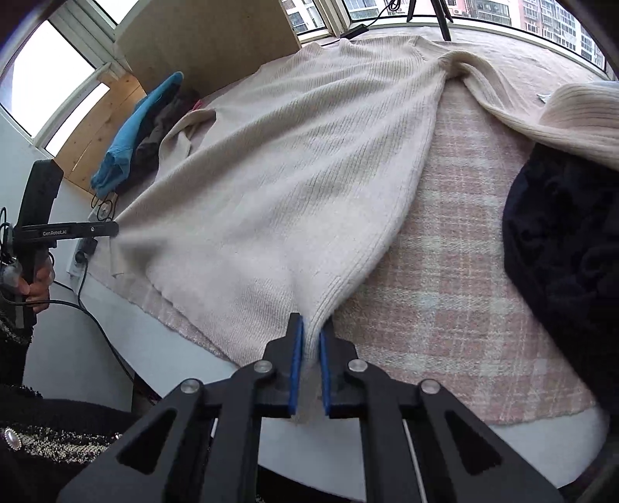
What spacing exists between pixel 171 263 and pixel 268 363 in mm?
196

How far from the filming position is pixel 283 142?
0.23 metres

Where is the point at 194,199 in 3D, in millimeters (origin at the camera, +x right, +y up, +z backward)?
(-134, 64, -245)

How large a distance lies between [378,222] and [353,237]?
0.02m

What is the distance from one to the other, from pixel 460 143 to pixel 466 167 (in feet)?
0.10

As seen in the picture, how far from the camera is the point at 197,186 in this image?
24.4 centimetres

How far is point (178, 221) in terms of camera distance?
242 mm

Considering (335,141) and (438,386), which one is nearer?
(438,386)

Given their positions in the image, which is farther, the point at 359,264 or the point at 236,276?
the point at 236,276

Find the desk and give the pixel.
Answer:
(542, 456)

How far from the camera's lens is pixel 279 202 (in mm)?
185

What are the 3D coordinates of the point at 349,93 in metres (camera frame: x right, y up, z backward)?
(0.046, 0.188, -0.226)

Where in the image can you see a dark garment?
[565,240]

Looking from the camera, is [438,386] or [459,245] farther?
[459,245]

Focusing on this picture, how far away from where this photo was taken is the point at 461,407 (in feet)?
0.17

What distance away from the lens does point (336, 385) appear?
7.2 cm

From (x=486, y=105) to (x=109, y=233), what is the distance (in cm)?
45.2

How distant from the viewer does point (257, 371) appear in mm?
73

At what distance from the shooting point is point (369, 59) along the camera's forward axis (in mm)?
269
